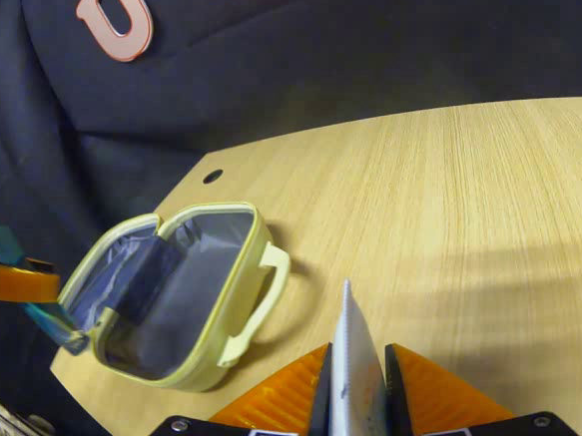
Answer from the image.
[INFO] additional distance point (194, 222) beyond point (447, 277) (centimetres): 23.8
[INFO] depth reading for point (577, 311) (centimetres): 19.7
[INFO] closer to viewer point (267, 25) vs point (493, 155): point (493, 155)
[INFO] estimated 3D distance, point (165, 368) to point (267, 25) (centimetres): 64.6
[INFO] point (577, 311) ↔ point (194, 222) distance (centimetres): 56.0
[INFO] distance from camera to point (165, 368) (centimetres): 36.8
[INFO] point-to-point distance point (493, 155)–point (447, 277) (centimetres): 24.4
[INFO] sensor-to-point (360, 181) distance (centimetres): 49.3
